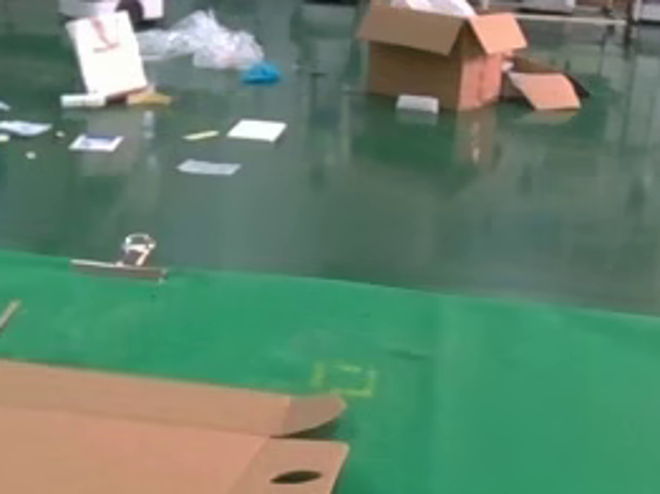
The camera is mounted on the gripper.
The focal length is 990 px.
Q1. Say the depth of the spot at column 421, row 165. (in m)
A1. 3.586 metres

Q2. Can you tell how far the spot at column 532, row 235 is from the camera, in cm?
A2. 304.0 centimetres

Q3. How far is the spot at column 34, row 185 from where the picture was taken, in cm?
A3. 322.4 centimetres

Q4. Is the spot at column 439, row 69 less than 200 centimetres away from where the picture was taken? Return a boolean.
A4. False

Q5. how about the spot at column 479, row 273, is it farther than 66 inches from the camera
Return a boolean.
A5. True

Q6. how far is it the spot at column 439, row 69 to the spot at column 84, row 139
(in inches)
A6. 59.0 inches

